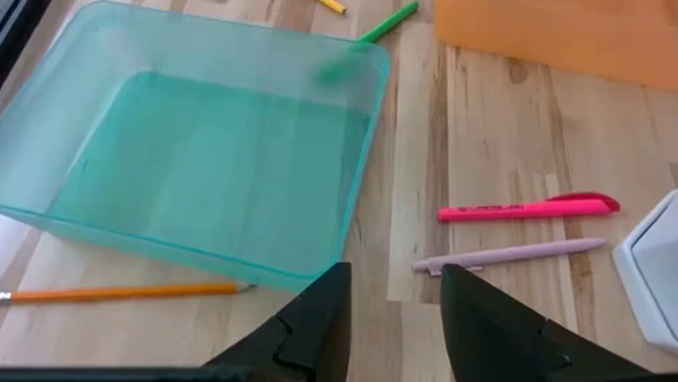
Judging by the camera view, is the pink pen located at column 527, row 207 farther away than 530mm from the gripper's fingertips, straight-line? No.
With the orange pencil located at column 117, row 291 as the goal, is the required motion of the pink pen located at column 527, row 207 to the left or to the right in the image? Left.
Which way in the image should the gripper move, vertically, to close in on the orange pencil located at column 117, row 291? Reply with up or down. Down.
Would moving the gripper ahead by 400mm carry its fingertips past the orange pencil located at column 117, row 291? Yes.
